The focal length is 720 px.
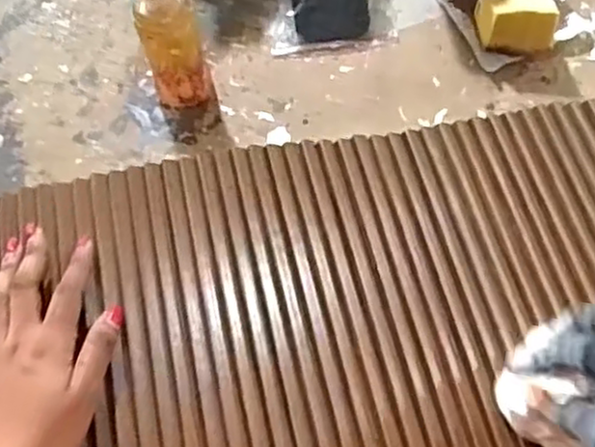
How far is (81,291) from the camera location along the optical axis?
524 millimetres

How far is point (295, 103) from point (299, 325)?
282 mm

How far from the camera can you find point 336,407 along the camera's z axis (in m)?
0.493

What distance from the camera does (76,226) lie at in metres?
0.558

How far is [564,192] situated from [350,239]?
17.5 centimetres

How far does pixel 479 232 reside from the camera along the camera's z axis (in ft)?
1.783

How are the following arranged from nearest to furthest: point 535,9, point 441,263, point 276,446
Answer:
point 276,446 < point 441,263 < point 535,9

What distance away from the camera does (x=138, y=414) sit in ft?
1.629

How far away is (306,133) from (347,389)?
0.961ft

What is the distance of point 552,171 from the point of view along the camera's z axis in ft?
1.855

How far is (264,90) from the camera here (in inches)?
29.01

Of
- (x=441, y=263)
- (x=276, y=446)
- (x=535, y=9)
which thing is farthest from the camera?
(x=535, y=9)

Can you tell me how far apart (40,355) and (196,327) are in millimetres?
104

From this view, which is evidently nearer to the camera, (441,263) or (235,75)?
(441,263)

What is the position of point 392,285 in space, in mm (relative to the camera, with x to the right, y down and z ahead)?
(71, 45, 529)

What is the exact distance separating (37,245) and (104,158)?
181mm

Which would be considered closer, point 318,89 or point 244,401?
point 244,401

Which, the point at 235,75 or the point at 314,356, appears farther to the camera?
the point at 235,75

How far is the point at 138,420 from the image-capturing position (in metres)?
0.495

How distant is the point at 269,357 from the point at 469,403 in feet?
0.458

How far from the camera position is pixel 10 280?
1.718 feet

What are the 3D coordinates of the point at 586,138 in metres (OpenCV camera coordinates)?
(0.239, -0.070, 0.576)

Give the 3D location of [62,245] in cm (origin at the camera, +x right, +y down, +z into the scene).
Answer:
(-17.6, 1.6, 54.8)
